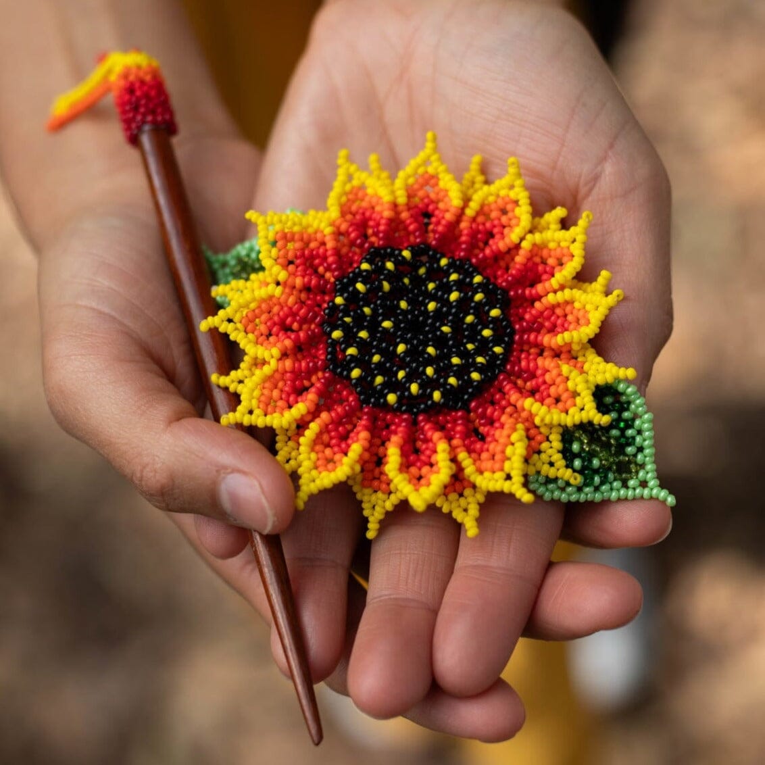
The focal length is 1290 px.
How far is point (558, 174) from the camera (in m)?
0.313
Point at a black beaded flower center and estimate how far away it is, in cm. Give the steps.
Location: (416, 330)
Opposite edges: (326, 319), (511, 341)
Size in the image = √((511 - 326)² + (341 - 319)²) = 186 px
Actual size ≈ 4.1 cm
Depth = focal length · actual size / size in the image = 1290 · 4.1 / 186 = 28.4 cm
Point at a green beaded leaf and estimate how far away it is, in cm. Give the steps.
Location: (608, 453)
Opposite edges: (570, 501), (645, 401)
Size in the image = √((645 - 570)² + (501 - 401)²) = 125 px
Actual size ≈ 2.7 cm
Depth = focal length · actual size / size in the image = 1290 · 2.7 / 125 = 27.9 cm
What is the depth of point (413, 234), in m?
0.296
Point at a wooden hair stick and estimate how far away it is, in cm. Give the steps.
Location: (192, 297)
Opposite edges: (117, 57), (322, 736)
Size in the image = √((322 - 117)² + (736 - 57)²) = 709 px
Actual size ≈ 17.0 cm
Depth = focal length · actual size / size in the image = 1290 · 17.0 / 709 = 30.9 cm
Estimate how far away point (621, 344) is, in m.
0.289
